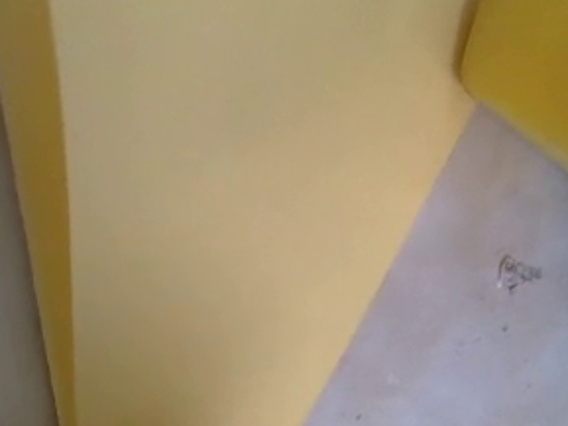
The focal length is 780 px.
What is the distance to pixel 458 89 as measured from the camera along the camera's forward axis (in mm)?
105

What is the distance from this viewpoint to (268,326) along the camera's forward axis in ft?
0.297

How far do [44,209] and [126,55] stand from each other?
0.016 metres

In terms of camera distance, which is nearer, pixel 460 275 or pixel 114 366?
pixel 114 366

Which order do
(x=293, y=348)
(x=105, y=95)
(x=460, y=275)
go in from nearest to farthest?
(x=105, y=95) → (x=293, y=348) → (x=460, y=275)

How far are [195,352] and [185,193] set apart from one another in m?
0.018

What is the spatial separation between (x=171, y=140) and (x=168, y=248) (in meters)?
0.011

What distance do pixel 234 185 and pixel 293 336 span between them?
22 millimetres

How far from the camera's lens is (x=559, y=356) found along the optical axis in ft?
0.456

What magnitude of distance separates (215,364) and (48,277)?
2.3 centimetres

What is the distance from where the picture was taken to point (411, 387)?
113mm

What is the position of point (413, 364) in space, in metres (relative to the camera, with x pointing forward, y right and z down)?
(0.112, 0.019, 0.022)

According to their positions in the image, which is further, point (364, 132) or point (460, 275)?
point (460, 275)

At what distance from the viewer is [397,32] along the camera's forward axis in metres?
0.095

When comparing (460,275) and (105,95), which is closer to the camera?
(105,95)

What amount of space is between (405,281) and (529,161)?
0.099ft

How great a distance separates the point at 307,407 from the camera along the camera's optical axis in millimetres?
99

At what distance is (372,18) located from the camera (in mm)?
92

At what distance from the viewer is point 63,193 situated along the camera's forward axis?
70mm

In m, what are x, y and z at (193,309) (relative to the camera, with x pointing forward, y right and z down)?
(0.083, -0.010, 0.010)

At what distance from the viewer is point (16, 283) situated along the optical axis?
70 millimetres

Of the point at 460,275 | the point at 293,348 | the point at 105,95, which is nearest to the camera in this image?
the point at 105,95

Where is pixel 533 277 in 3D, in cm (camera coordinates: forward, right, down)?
(12.9, 4.0, 1.1)
